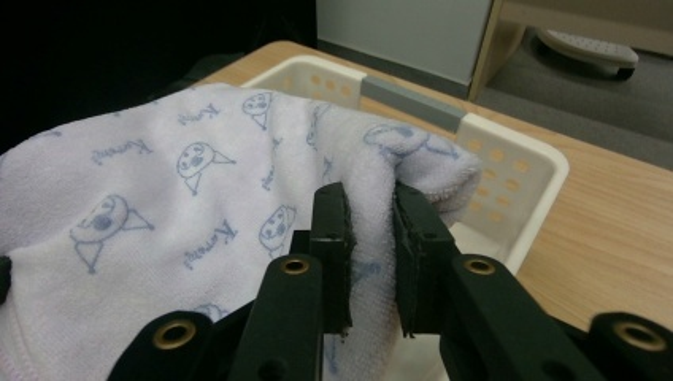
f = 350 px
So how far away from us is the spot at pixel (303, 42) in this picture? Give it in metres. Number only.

1.347

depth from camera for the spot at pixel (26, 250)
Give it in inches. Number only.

4.9

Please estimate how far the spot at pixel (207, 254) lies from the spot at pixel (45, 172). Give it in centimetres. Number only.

6.7

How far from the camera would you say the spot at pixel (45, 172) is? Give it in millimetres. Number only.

128

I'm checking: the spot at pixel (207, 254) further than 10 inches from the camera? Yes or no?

no

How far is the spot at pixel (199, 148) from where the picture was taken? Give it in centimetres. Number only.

16.9

